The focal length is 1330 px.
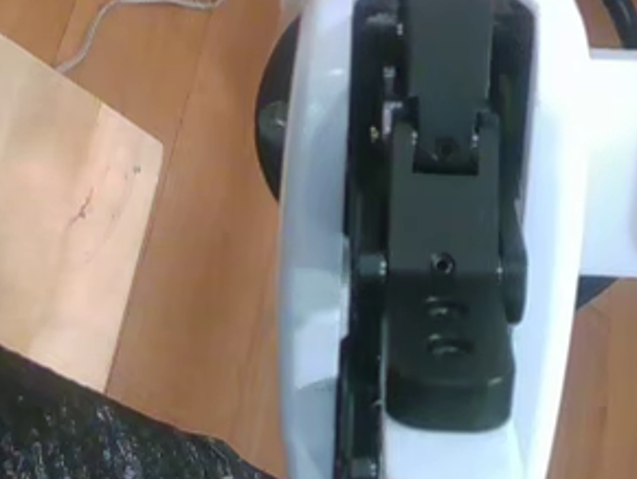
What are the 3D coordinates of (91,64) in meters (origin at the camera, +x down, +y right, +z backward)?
(-0.236, -0.308, -1.863)

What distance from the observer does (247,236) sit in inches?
77.44

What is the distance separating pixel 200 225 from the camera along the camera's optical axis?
6.267ft

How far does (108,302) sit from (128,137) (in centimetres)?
10.0

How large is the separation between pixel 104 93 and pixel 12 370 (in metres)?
1.369

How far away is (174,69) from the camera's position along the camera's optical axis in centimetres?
197.5

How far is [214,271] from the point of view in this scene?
6.237 ft

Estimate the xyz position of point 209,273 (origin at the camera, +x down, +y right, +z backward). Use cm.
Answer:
(4.8, -15.3, -189.3)

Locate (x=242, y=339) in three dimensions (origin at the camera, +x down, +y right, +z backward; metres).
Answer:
(0.142, -0.108, -1.901)

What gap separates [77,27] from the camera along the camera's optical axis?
6.202 feet

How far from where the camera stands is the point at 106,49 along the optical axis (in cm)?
189.3

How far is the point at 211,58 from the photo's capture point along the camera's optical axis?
203.4 centimetres

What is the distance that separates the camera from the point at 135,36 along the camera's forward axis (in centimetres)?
194.0

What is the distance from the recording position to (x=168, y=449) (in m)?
0.575
